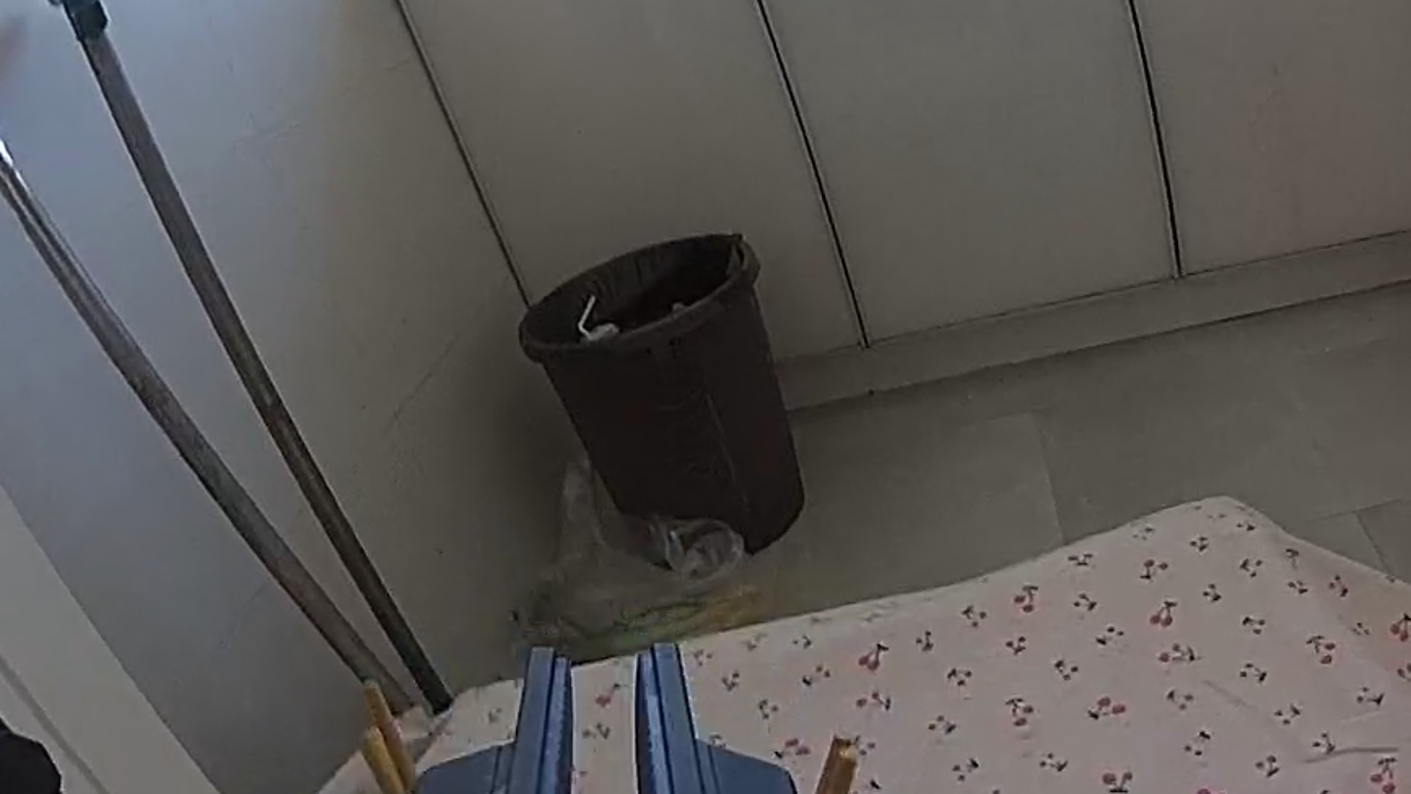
in the picture, is the cherry-print cloth at [1205, 728] down or up relative to the dark bin at [671, 397]?
Answer: down
When the dark bin at [671, 397] is moved to the cherry-print cloth at [1205, 728], does it go right or left in the photo?
Answer: right
Is the dark bin at [671, 397] less than 520 mm in width? True or false?
Answer: True
Seen from the camera, does the dark bin at [671, 397] appear closer or farther than the cherry-print cloth at [1205, 728]?
Answer: farther
